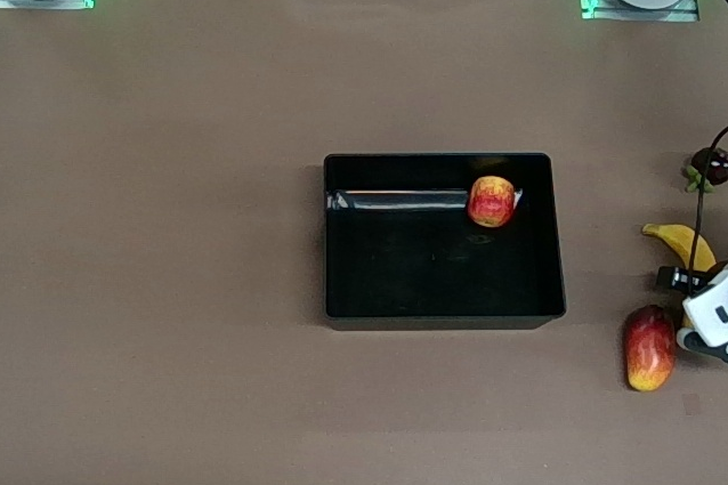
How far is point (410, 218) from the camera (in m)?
1.13
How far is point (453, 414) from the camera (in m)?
1.04
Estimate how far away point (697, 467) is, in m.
1.02
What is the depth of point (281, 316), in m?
1.09
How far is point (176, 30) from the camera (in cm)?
124.5
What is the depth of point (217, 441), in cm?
102.9
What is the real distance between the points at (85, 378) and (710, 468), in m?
0.88
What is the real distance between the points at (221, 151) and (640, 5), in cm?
74.7
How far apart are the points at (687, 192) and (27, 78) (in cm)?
106.4
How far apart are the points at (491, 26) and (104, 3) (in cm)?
65.3
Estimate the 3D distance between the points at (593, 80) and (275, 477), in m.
0.80
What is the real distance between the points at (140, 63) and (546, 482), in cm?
89.7
